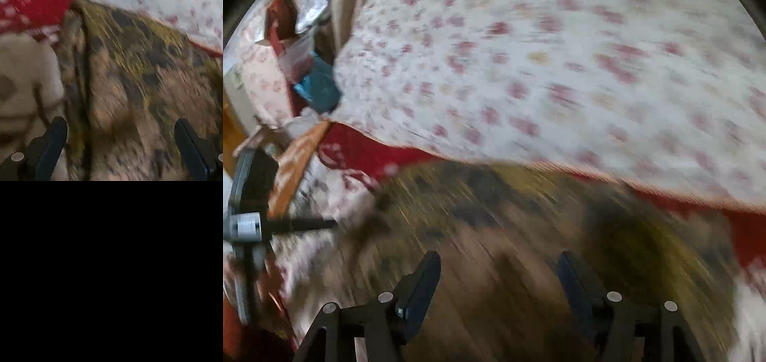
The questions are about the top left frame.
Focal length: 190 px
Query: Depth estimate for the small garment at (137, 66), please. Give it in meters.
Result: Roughly 0.220 meters.
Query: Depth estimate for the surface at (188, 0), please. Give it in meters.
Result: Roughly 0.348 meters.
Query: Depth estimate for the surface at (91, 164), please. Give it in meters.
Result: Roughly 0.142 meters.
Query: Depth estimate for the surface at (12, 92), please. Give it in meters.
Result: Roughly 0.155 meters.
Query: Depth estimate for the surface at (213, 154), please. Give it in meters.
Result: Roughly 0.079 meters.
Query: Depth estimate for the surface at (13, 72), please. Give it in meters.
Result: Roughly 0.164 meters.
